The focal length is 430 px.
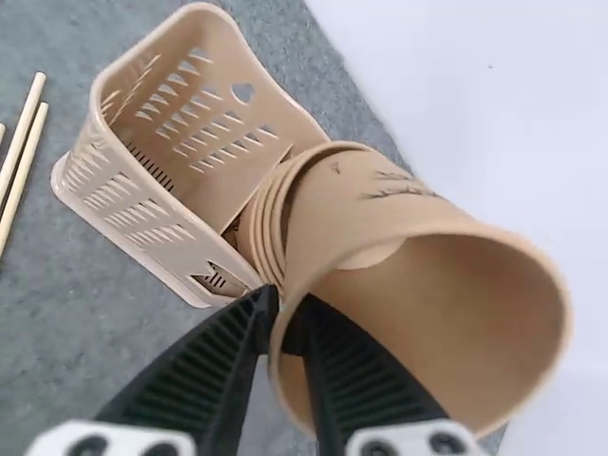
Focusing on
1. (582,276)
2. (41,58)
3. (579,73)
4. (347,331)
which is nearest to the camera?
(347,331)

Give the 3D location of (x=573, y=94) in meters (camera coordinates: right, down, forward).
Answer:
(0.209, -0.108, 0.346)

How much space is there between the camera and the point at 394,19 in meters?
0.386

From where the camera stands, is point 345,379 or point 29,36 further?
point 29,36

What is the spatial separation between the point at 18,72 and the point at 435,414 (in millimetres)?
313

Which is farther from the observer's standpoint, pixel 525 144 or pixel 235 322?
pixel 525 144

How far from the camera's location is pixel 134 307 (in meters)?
0.300

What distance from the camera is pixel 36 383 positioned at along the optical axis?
0.857 feet

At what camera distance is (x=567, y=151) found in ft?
1.259

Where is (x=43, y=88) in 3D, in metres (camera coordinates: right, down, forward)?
(-0.176, -0.091, 0.279)

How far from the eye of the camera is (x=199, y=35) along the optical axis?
190 mm

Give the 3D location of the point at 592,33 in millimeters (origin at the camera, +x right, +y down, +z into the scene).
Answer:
(202, -141, 310)

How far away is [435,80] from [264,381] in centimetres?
31.3

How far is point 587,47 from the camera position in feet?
1.042

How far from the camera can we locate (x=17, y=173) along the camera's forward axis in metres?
0.265

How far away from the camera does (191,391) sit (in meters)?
0.087

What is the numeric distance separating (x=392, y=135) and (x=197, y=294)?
0.285m

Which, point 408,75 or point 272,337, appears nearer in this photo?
point 272,337

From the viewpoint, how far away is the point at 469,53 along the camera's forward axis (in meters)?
0.371

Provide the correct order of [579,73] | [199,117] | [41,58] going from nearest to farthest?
[199,117] < [41,58] < [579,73]

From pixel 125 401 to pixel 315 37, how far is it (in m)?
0.414

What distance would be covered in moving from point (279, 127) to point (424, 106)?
0.251m

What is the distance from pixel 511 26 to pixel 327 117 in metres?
0.174
